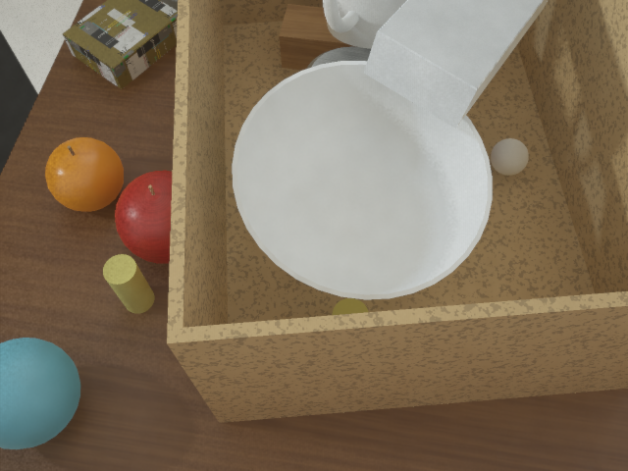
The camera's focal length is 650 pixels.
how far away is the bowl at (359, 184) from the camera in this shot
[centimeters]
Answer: 43.6 cm.
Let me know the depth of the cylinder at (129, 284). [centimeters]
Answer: 46.1 cm.
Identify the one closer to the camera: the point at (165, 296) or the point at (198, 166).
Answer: The point at (198, 166).
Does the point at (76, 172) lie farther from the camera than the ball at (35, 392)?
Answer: Yes.
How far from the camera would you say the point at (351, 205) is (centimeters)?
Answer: 43.1 cm.
